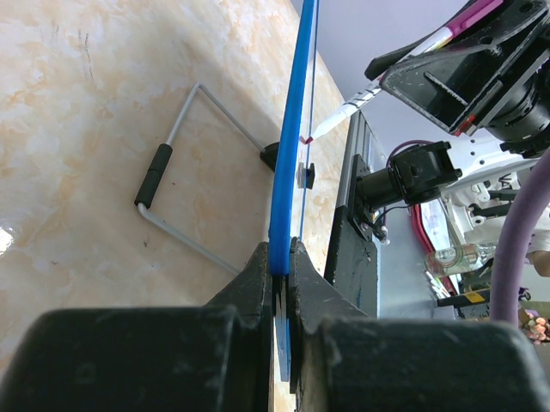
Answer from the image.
(1) Would moving the gripper 10 centimeters in its pointing direction leave it still before the marker seen at [462, 25]?
Options: Yes | No
Solution: Yes
(2) How far is the marker seen at [462, 25] laterally from where the fingertips are?
Options: 13 centimeters to the left | 13 centimeters to the right
Solution: 13 centimeters to the right
